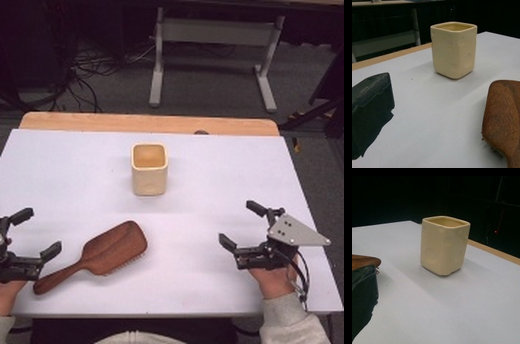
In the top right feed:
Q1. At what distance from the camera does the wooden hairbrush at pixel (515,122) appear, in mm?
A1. 169 millimetres

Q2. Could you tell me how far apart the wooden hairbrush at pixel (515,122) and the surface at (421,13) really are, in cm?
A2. 204.0 centimetres

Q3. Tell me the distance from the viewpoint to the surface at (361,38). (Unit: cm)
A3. 172.6 centimetres

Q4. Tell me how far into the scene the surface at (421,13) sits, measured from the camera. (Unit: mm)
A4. 1955 millimetres

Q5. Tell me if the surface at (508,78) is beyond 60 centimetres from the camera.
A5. Nope

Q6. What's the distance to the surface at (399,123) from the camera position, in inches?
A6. 9.6 inches

